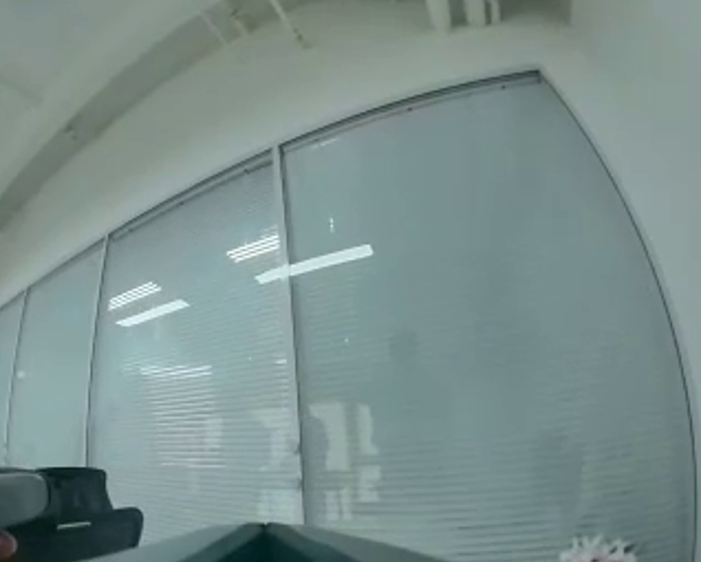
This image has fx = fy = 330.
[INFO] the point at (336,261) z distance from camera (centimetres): 106.9
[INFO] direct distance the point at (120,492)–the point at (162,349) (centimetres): 62.5
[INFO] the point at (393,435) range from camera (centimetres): 81.0
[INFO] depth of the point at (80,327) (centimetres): 134.5
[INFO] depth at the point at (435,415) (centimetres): 80.7
